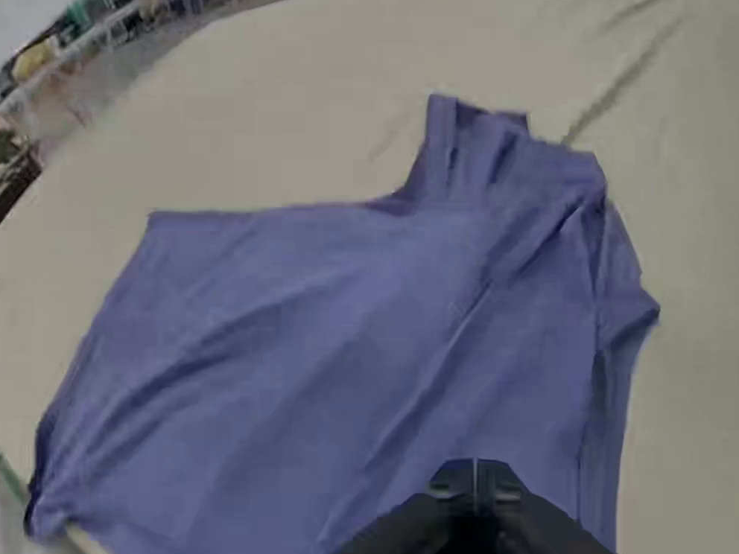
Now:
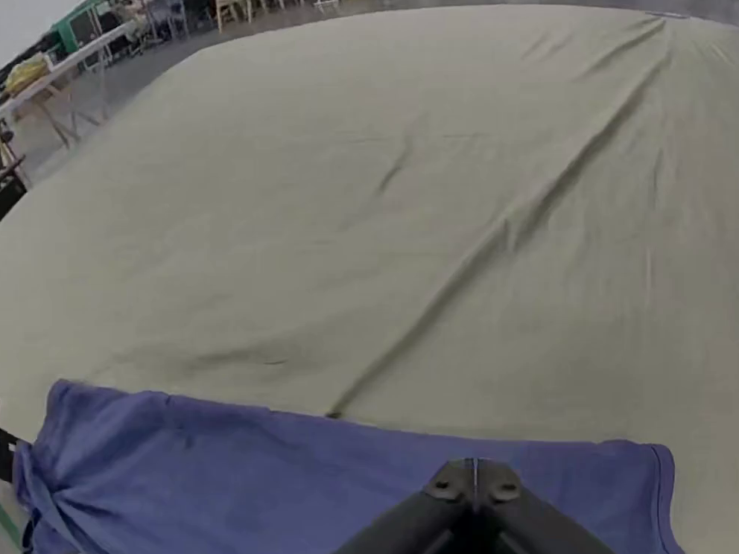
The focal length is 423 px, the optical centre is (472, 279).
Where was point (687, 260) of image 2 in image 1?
[698, 230]
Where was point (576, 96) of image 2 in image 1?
[587, 57]
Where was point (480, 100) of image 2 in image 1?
[487, 63]
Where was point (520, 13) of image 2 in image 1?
out of view
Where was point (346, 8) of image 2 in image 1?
out of view
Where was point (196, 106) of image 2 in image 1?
[205, 81]
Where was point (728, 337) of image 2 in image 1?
[738, 314]
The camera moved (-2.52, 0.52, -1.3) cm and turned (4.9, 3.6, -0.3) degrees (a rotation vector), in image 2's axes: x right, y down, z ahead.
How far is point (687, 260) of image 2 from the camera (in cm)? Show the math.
In image 1: (698, 230)
Lens distortion: too large to triangulate
Estimated depth ~ 37.2 cm
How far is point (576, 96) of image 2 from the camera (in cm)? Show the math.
In image 1: (587, 57)
Lens distortion: too large to triangulate
Estimated depth ~ 61.4 cm
